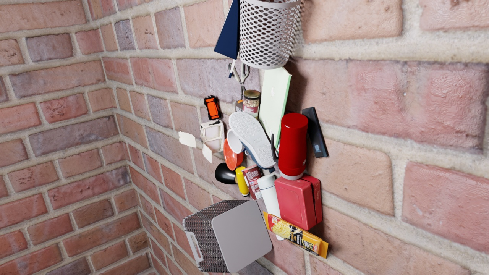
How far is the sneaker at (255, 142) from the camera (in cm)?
117.9
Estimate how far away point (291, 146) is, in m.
1.005
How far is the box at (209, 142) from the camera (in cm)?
140.8
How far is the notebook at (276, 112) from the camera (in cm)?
108.5
